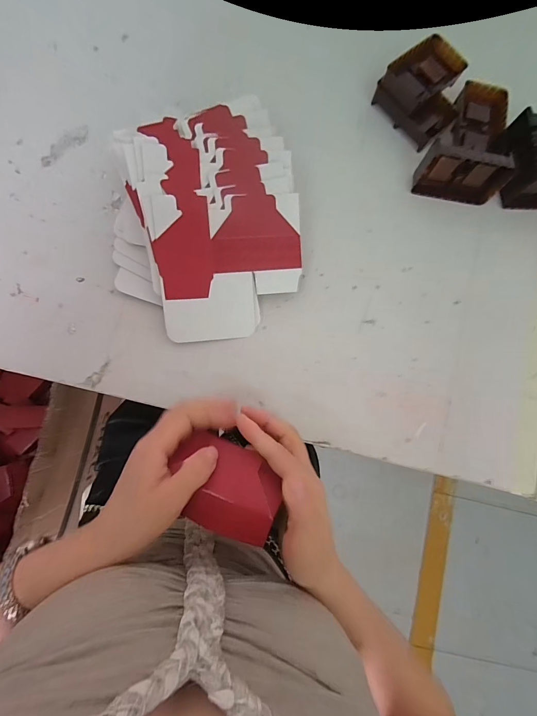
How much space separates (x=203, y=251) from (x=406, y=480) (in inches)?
40.03

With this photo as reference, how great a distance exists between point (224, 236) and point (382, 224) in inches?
7.69

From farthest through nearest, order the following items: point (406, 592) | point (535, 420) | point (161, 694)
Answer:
point (406, 592)
point (535, 420)
point (161, 694)

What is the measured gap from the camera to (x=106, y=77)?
1.295ft

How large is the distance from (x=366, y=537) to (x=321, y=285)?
943 mm

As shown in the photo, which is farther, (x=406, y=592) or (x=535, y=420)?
(x=406, y=592)

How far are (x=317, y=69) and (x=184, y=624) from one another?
1.895ft

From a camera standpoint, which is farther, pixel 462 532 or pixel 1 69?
pixel 462 532

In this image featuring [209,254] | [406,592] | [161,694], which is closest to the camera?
[161,694]

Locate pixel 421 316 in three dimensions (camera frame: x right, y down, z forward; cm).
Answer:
(17.6, -4.8, 38.7)

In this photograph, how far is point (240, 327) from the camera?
366 millimetres

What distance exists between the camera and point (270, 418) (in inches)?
11.44

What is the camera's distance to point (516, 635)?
1057 millimetres

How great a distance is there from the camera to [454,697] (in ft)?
3.351

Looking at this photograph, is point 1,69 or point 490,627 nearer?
point 1,69

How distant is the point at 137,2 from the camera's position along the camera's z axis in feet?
1.344

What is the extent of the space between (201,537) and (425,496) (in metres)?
0.976

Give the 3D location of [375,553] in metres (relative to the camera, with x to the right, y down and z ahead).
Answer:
(0.329, 0.602, 1.032)

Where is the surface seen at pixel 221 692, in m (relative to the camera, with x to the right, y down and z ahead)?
(-0.024, 0.171, 0.172)

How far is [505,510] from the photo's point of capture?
109.1 cm

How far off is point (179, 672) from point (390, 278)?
38.6 cm

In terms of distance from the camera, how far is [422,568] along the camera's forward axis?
1.052 m

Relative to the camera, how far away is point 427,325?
15.19 inches
